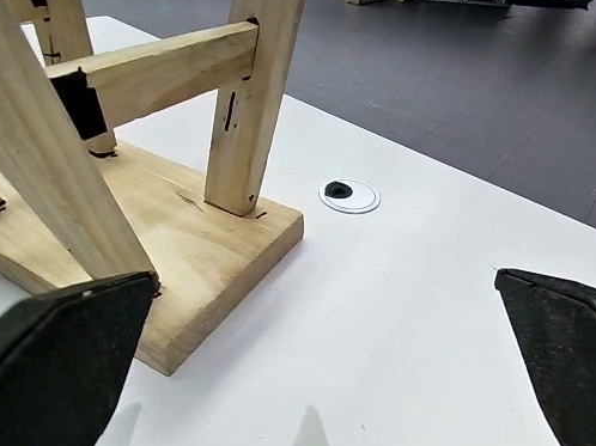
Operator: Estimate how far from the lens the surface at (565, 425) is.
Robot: 2.5in
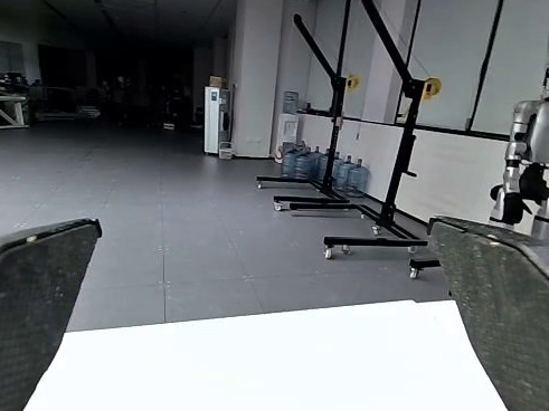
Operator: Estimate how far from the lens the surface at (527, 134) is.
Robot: 58.8in
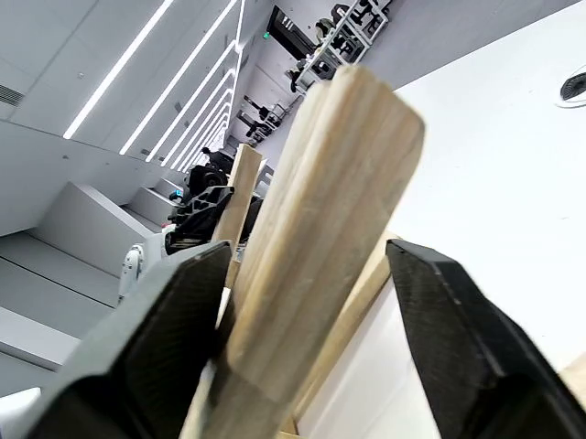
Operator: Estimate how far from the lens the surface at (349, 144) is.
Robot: 2.5in
